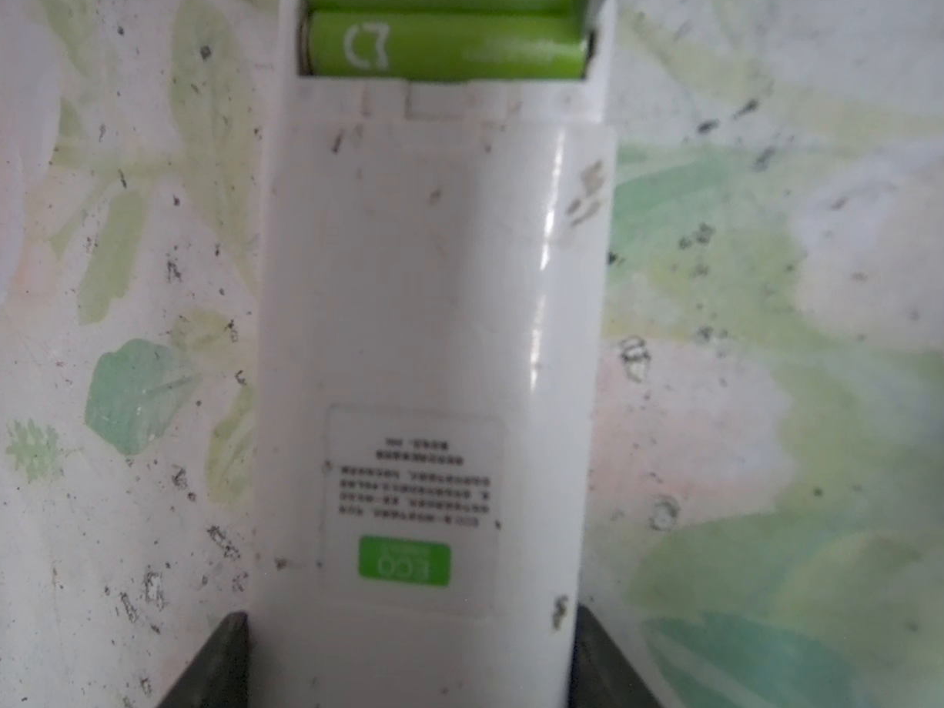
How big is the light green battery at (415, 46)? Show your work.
Physical size ~ 4.2 cm
Edge pixels: (306, 44), (586, 50)
Size in pixels = sqrt((586 - 306)**2 + (50 - 44)**2) = 280 px
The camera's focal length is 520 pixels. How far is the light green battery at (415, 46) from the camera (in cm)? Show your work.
Depth = focal length * physical size / size in pixels = 520 * 4.2 / 280 = 7.8 cm
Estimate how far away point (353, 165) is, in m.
0.08
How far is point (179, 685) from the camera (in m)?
0.07
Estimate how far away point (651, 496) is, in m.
0.09
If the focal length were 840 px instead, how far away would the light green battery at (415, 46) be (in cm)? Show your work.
Depth = focal length * physical size / size in pixels = 840 * 4.2 / 280 = 12.6 cm
